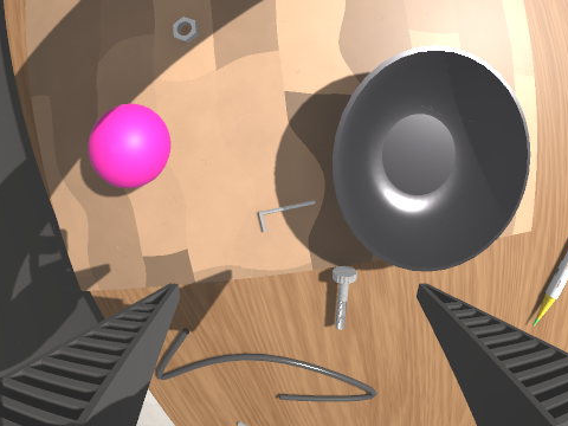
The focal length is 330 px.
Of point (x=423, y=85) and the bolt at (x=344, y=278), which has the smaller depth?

That would be point (x=423, y=85).

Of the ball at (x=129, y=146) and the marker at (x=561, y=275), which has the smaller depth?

That would be the ball.

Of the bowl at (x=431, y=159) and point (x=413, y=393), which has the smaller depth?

That would be the bowl at (x=431, y=159).

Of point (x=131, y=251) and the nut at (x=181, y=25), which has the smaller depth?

That would be the nut at (x=181, y=25).

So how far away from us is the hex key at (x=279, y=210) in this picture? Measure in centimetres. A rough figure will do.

I'd say 24 centimetres.

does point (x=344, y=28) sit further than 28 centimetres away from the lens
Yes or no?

no

